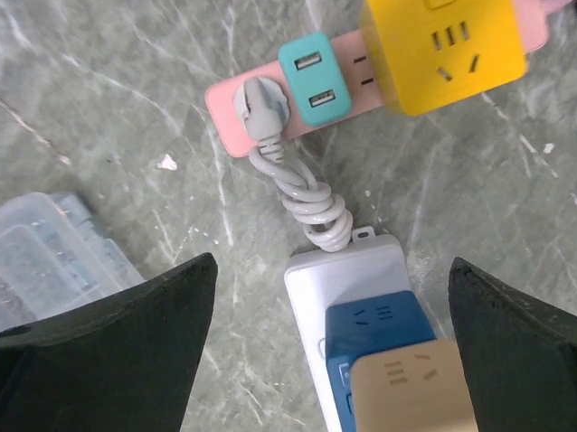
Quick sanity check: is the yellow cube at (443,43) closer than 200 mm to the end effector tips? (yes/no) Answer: Yes.
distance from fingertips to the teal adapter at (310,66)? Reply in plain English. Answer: Looks like 95 mm.
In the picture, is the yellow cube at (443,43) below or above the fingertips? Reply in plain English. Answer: The yellow cube at (443,43) appears above the fingertips in the picture.
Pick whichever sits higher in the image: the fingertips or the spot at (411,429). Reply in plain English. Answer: In the image, the fingertips appear higher than the spot at (411,429).
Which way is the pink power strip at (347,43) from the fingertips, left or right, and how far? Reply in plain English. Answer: 4 mm to the right, approximately.
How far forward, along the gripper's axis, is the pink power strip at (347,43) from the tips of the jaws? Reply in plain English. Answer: Estimated 138 mm.
